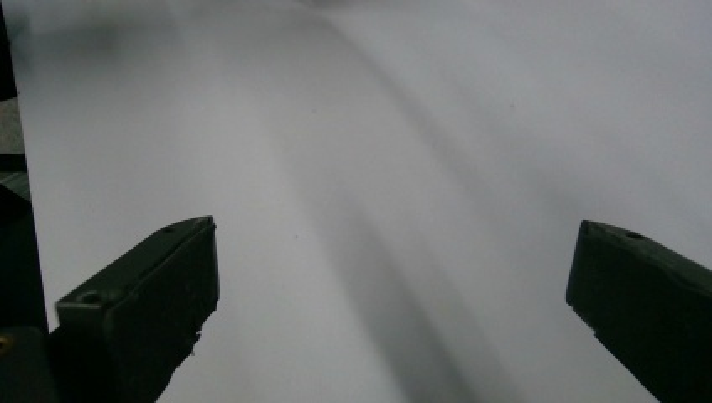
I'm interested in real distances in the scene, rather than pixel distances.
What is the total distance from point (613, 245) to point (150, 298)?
8.7cm

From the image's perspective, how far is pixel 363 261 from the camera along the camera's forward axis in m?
0.17

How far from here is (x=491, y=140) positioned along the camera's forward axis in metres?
0.18

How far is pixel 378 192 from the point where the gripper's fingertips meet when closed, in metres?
0.07

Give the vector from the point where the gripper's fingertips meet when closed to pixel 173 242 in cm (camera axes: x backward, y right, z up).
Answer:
(4.1, -4.4, -0.2)

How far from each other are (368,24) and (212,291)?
0.20 meters

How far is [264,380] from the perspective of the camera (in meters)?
0.16

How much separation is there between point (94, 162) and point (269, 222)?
0.422 ft

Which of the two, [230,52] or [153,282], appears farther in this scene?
[230,52]

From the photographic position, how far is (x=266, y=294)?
17.0cm

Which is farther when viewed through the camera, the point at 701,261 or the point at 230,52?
the point at 230,52

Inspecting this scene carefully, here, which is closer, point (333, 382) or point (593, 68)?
point (333, 382)

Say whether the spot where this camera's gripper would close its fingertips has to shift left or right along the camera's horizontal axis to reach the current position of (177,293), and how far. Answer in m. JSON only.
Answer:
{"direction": "left", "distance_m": 0.043}

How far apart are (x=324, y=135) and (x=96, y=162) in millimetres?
146

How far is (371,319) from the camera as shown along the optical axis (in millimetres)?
157

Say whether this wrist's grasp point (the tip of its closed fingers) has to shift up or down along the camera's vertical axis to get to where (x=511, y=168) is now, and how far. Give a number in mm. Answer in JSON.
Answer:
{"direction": "up", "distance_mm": 22}

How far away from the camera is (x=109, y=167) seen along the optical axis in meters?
0.22

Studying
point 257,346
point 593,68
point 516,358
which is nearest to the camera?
point 516,358

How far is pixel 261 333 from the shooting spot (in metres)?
0.16

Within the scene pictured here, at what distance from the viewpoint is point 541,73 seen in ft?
0.62

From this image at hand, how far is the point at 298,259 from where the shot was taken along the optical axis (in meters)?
0.17

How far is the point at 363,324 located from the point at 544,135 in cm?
12.3

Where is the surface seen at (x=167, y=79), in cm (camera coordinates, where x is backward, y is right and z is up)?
(-24.0, -12.5, 8.0)

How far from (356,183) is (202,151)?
0.313ft

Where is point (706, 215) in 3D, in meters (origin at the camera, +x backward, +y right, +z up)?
(-0.148, 0.143, -0.006)

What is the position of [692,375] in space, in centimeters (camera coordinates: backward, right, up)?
(-6.0, 5.6, -2.9)

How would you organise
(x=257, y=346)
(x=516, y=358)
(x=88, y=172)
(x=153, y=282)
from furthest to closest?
(x=88, y=172) → (x=257, y=346) → (x=516, y=358) → (x=153, y=282)
